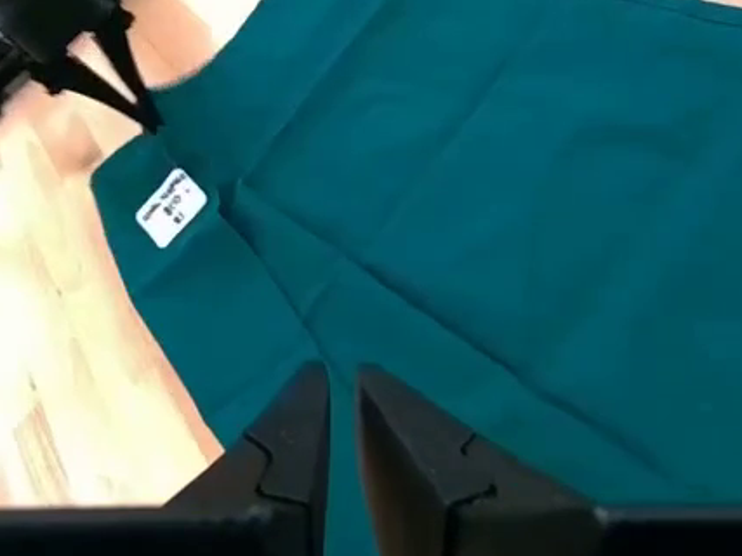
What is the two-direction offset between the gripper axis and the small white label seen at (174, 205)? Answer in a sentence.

To center the small white label seen at (174, 205) on the tool axis, the gripper moves 3.9 inches left and 1.2 inches down.

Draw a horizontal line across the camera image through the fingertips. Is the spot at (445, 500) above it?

No.

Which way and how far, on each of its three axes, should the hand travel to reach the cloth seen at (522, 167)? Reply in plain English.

4.6 inches right, 0.4 inches up and 8.6 inches forward in the gripper frame.

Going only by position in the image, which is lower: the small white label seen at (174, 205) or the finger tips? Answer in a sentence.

In the image, the finger tips appear lower than the small white label seen at (174, 205).

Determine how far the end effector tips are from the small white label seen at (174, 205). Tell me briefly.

13.1 inches in a straight line.

